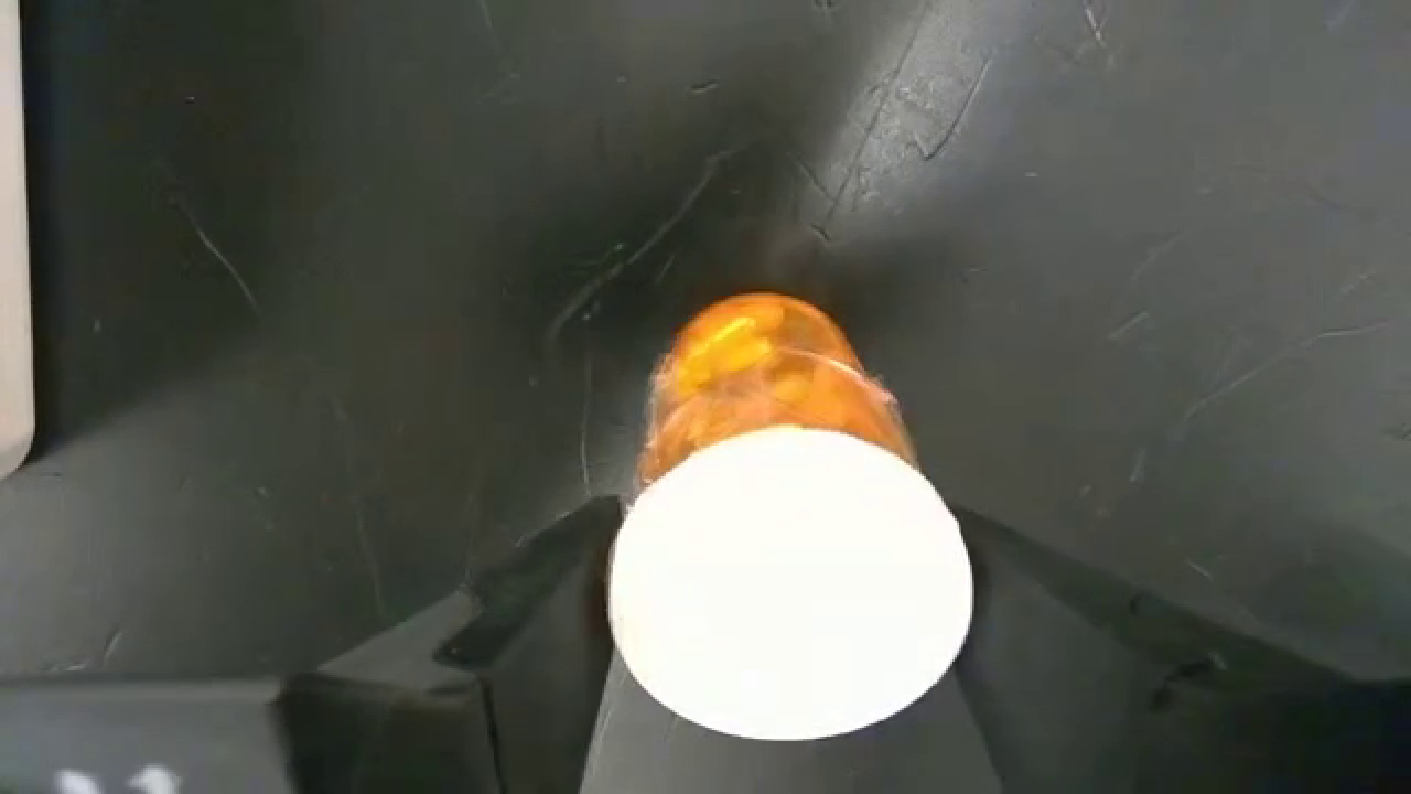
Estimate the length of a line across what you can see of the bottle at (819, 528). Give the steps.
Real size: about 3.8 cm
Endpoints: (641, 489), (966, 561)
Size in the image = sqrt((966 - 641)^2 + (561 - 489)^2) = 333 px
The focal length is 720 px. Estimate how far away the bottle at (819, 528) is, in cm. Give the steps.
Distance from the camera = focal length * real size / size in the image = 720 * 3.8 / 333 = 8.2 cm
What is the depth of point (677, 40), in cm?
12.2
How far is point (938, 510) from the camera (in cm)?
8.0
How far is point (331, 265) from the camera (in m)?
0.136
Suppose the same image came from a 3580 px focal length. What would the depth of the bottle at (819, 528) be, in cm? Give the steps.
Distance from the camera = focal length * real size / size in the image = 3580 * 3.8 / 333 = 40.9 cm
